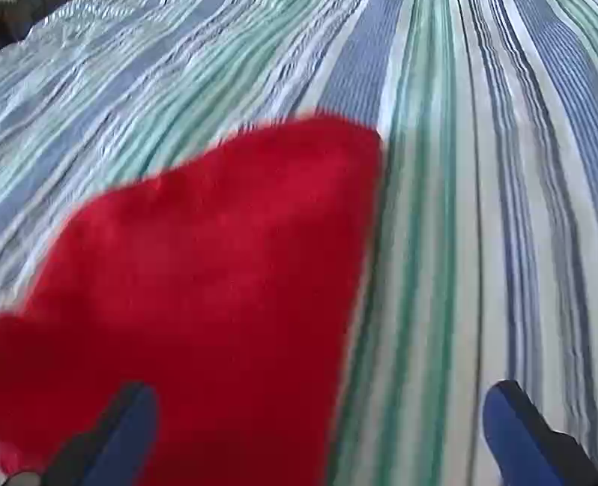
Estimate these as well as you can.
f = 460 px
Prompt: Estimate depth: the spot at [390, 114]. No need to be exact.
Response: 334 mm.

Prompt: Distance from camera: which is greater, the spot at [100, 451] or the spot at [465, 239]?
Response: The spot at [465, 239].

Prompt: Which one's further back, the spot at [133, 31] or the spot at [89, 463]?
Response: The spot at [133, 31].

